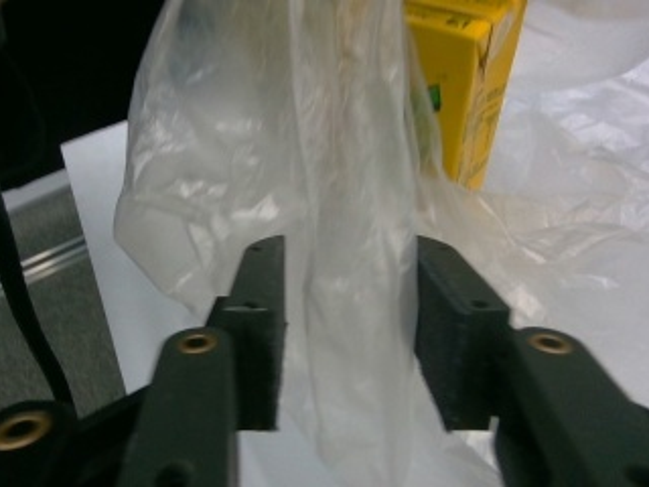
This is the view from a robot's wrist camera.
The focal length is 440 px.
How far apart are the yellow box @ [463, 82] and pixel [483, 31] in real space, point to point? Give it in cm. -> The segment joining the yellow box @ [463, 82] and pixel [483, 31] has a length of 1.7cm.
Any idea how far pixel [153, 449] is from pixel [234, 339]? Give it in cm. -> Pixel [153, 449] and pixel [234, 339] are 2.6cm apart.
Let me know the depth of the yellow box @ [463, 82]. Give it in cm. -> The yellow box @ [463, 82] lies at roughly 15.3cm from the camera.
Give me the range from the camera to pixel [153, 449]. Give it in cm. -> The camera is separated from pixel [153, 449] by 4.9cm.
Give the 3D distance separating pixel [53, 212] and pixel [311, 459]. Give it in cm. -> The real-world distance between pixel [53, 212] and pixel [311, 459] is approximately 138.3cm.
